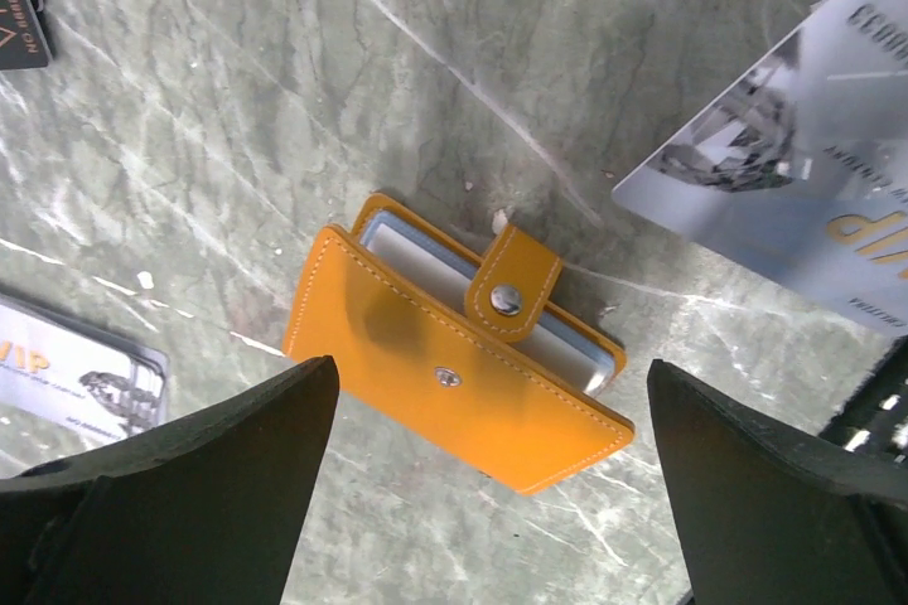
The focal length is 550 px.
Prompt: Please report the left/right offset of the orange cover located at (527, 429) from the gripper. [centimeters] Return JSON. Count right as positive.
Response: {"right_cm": 1.1}

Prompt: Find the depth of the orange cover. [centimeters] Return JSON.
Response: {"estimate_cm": 16.5}

